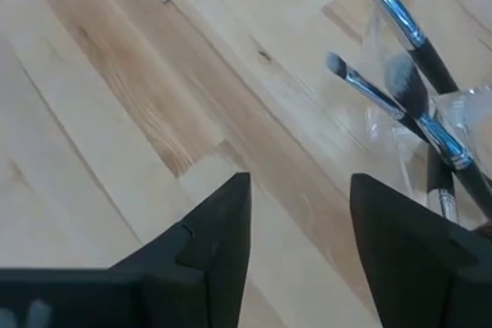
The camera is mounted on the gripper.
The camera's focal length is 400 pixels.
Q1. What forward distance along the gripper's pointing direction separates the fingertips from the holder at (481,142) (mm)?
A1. 128

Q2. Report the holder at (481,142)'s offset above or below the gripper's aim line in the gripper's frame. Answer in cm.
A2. down: 4.4

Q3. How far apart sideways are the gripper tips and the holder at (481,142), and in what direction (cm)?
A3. right: 12.5

